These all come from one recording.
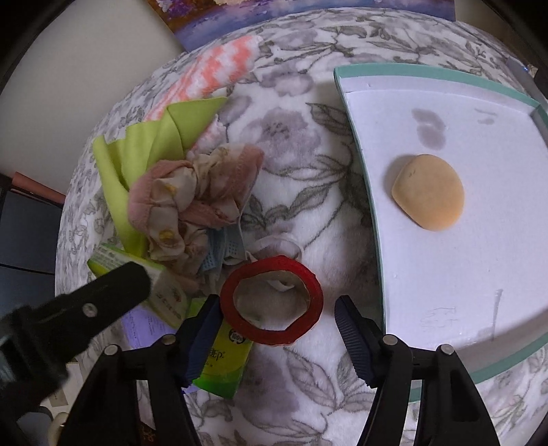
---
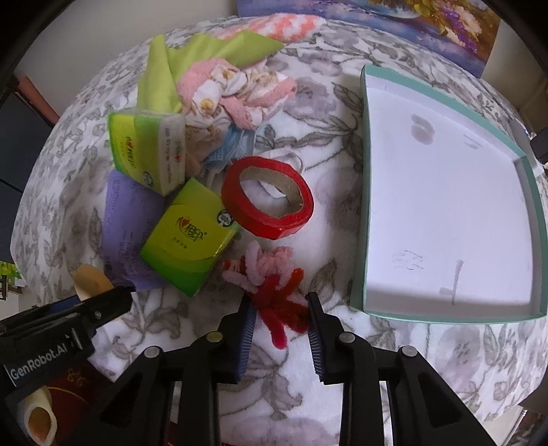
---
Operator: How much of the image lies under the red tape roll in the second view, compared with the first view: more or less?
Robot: more
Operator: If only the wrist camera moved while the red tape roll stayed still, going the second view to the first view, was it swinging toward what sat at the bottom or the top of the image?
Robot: the top
